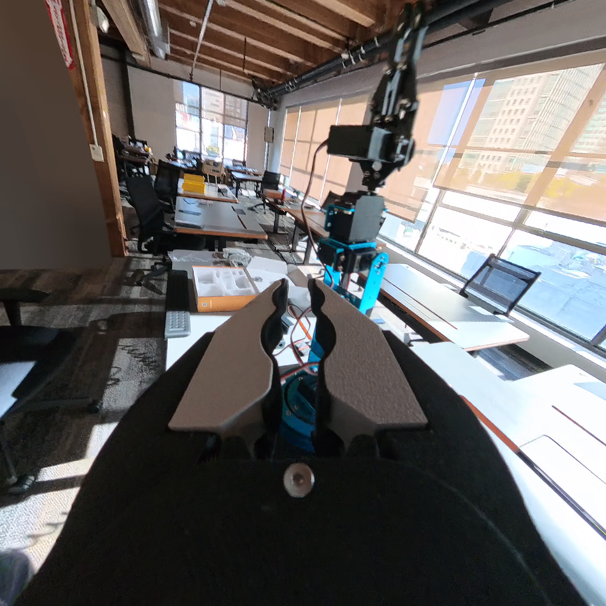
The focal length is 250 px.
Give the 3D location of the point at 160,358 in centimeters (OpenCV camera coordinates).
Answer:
(-101.2, 39.2, 180.1)

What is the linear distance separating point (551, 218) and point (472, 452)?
3.94 m

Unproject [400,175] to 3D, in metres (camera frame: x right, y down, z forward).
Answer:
(1.703, -2.221, 4.446)

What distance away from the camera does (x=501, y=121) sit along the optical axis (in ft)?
10.28

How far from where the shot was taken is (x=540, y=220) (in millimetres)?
2868

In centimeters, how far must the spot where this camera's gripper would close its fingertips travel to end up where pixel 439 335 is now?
161.5

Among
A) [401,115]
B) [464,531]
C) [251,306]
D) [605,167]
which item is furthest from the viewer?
[605,167]

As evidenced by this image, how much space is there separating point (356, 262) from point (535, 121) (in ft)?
13.70

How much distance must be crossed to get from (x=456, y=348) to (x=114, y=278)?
3.00m

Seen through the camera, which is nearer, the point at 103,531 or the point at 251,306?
the point at 103,531

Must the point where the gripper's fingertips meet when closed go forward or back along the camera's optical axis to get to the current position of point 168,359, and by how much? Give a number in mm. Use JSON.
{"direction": "forward", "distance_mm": 750}

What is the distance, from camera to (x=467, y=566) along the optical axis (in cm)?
4.0

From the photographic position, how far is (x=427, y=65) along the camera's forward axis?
3.68 m

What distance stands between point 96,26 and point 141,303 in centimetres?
234.6

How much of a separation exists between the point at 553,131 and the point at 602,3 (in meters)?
0.92

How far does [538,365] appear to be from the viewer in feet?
8.88

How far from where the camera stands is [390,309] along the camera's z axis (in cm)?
191.3

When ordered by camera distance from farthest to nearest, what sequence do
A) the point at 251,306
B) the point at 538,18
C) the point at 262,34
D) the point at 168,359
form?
the point at 262,34 > the point at 538,18 > the point at 168,359 > the point at 251,306

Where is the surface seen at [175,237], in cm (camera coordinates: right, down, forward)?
(-116.9, -60.1, 233.3)

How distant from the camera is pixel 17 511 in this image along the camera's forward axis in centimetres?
100.5

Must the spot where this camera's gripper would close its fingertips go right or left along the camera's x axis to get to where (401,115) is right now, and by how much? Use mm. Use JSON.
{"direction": "right", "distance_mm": 77}

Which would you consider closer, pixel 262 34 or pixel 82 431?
pixel 82 431

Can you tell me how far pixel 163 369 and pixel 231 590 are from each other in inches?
77.75

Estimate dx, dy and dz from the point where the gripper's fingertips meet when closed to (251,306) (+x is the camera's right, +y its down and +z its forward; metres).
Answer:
(-0.021, 0.015, -0.044)

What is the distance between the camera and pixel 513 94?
3006 millimetres

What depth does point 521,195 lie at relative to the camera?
3012 millimetres

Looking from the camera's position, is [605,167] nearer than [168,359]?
No
